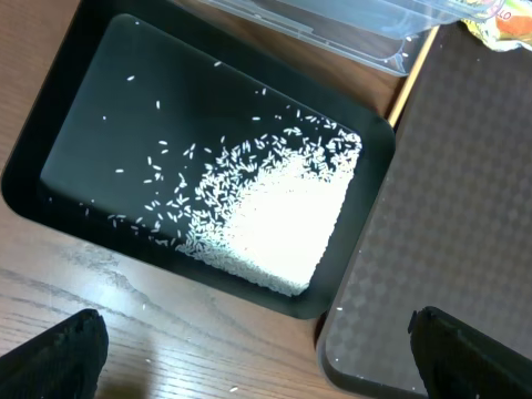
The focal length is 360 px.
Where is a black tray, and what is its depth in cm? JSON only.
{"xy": [48, 195], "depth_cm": 29.2}
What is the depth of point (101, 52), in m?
0.294
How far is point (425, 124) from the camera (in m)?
0.361
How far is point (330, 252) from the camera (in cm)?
34.7
